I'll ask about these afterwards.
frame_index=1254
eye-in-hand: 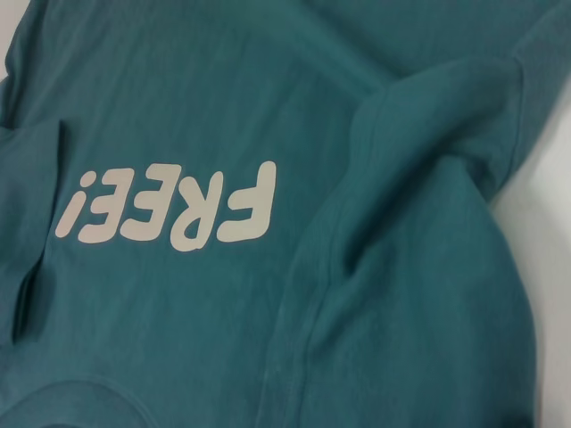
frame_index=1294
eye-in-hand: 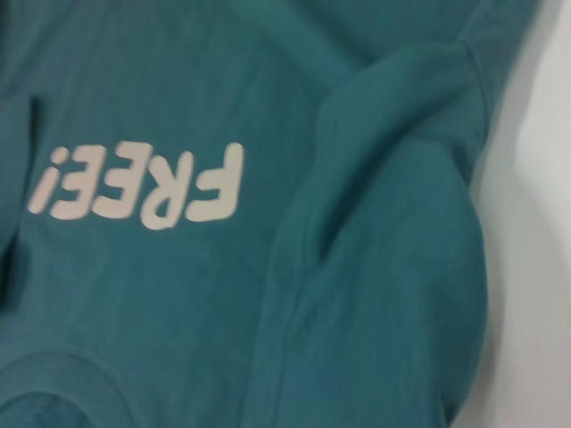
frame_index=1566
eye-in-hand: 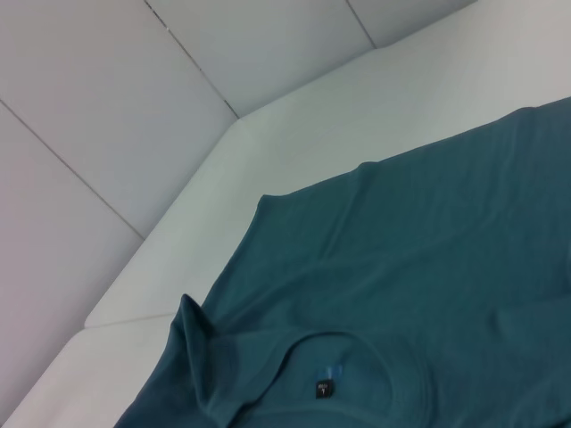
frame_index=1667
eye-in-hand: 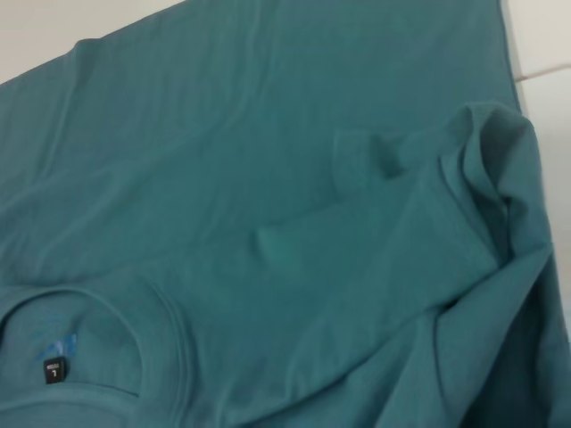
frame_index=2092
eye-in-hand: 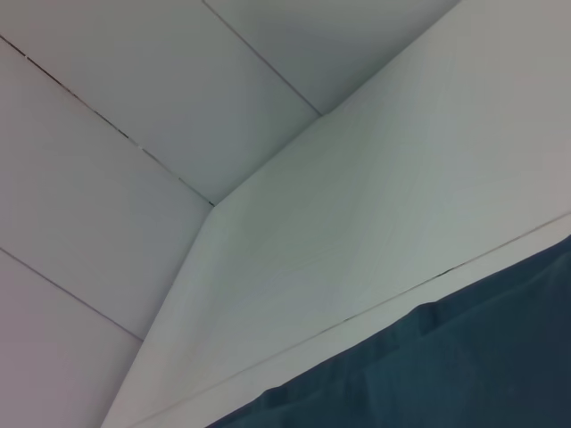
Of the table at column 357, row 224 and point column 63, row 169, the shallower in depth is the table at column 357, row 224.
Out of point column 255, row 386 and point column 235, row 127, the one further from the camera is point column 235, row 127.
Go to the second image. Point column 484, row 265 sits 0.221m from the camera.
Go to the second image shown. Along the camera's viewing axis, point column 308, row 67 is 0.315m out.
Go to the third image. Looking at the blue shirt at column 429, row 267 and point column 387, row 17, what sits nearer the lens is the blue shirt at column 429, row 267.
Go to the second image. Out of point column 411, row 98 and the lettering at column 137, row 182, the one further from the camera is the lettering at column 137, row 182.
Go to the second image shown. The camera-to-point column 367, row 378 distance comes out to 0.226m.
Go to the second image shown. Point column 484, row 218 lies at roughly 0.240m from the camera.
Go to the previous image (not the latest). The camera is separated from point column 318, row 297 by 0.264m.
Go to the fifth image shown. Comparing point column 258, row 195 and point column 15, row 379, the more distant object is point column 258, row 195.
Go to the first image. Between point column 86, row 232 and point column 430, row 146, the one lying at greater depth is point column 86, row 232.
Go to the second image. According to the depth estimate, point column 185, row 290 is 0.302m from the camera.
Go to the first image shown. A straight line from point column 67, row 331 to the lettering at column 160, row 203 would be 0.094m long.
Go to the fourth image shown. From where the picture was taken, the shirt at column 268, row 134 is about 0.344m away.
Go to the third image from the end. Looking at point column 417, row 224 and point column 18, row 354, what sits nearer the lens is point column 417, row 224.
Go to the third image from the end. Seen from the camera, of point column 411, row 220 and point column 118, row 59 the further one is point column 118, row 59.
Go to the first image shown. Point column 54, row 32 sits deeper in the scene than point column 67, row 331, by 0.174m.
